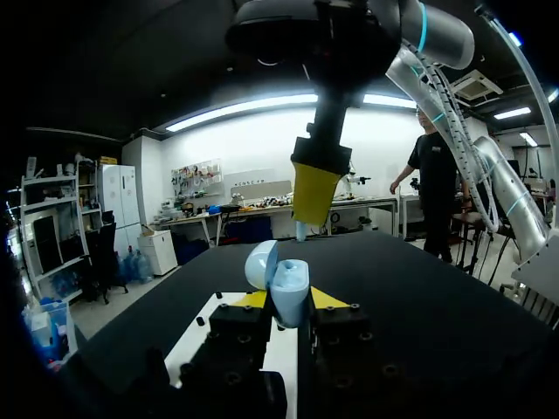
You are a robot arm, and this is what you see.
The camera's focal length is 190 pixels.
The spot at (211, 122) and the spot at (148, 279): which one is nearer to the camera? The spot at (148, 279)
The spot at (286, 128) is how far from the camera? 2.98 metres
The spot at (148, 279) is how far from the spot at (302, 202)? 2.88 metres
